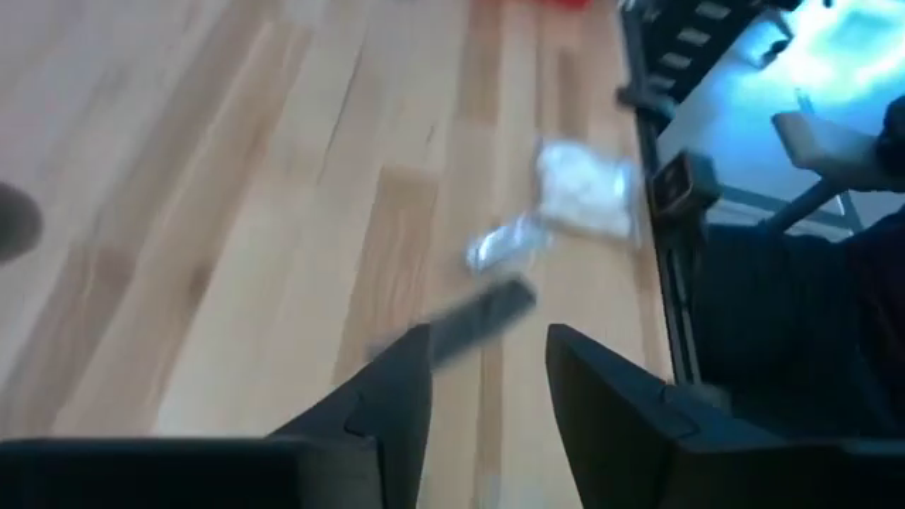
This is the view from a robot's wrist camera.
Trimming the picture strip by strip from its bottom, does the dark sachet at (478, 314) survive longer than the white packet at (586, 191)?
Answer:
No
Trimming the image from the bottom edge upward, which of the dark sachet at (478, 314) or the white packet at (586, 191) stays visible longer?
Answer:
The white packet
